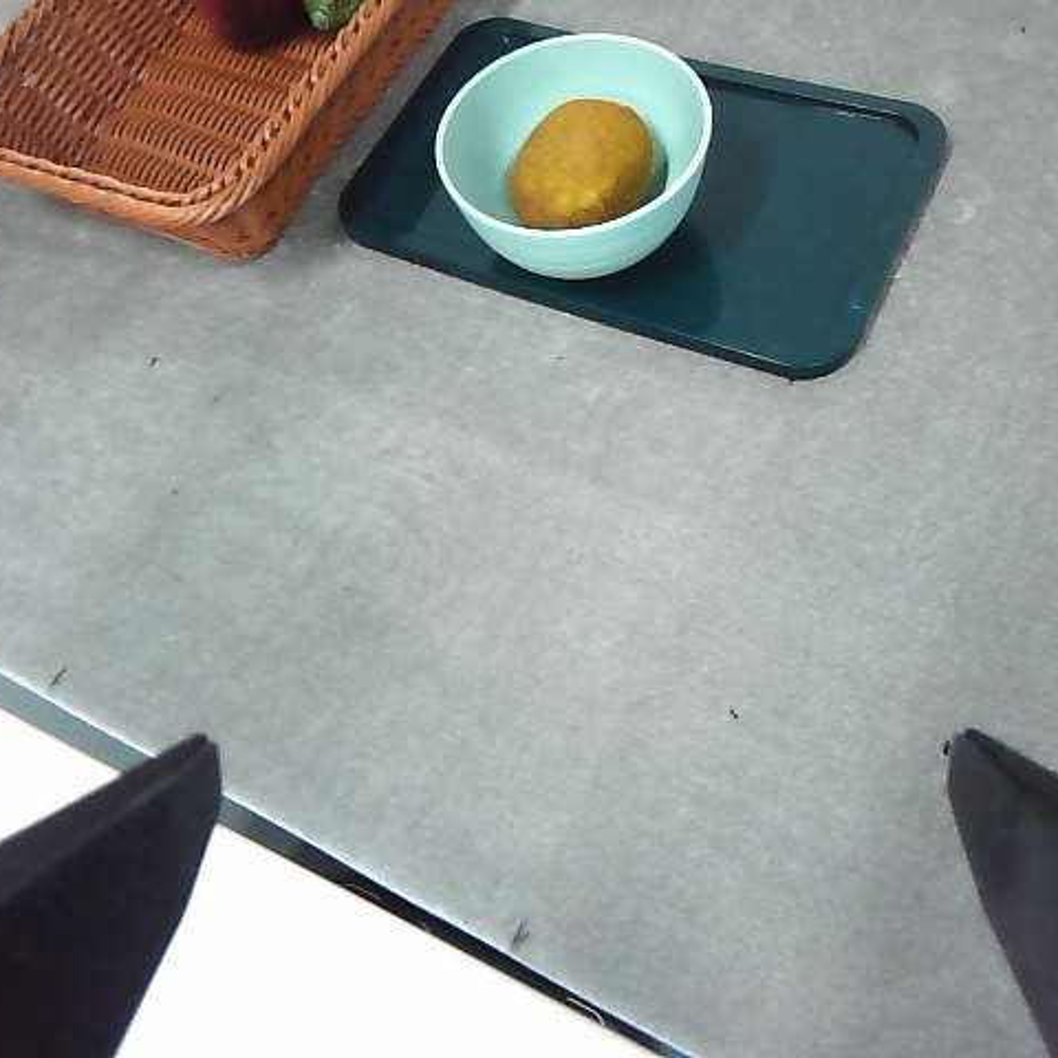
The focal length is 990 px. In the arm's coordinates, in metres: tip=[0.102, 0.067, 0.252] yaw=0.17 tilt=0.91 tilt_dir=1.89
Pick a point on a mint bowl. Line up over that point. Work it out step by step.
Mint bowl: at (474, 197)
Spot straight below the gripper: (719, 973)
Gap right in the image ≈ -0.084 m
Gap up in the image ≈ 0.312 m
Image right, in the arm's axes = (cos(yaw), sin(yaw)) = (cos(0.17), sin(0.17)) = (0.986, 0.169)
Image up, in the arm's axes = (-sin(yaw), cos(yaw)) = (-0.169, 0.986)
Move = gap right × image right + gap up × image up = -0.084 × (0.986, 0.169) + 0.312 × (-0.169, 0.986) = (-0.136, 0.293) m
New position = tip + move = (0.102, 0.067) + (-0.136, 0.293) = (-0.034, 0.360) m
Length of the move = √((-0.136)² + 0.293²) = 0.323 m
Lined up already (within 0.02 m)? 0.323 ≥ 0.02, so no
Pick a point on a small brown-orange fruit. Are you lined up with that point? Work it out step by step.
Small brown-orange fruit: at (585, 164)
Spot straight below the gripper: (719, 973)
Gap right in the image ≈ -0.034 m
Gap up in the image ≈ 0.317 m
Image right, in the arm's axes = (cos(yaw), sin(yaw)) = (cos(0.17), sin(0.17)) = (0.986, 0.169)
Image up, in the arm's axes = (-sin(yaw), cos(yaw)) = (-0.169, 0.986)
Move = gap right × image right + gap up × image up = -0.034 × (0.986, 0.169) + 0.317 × (-0.169, 0.986) = (-0.087, 0.307) m
New position = tip + move = (0.102, 0.067) + (-0.087, 0.307) = (0.015, 0.374) m
Length of the move = √((-0.087)² + 0.307²) = 0.319 m
Lined up (within 0.02 m)? 0.319 ≥ 0.02, so no
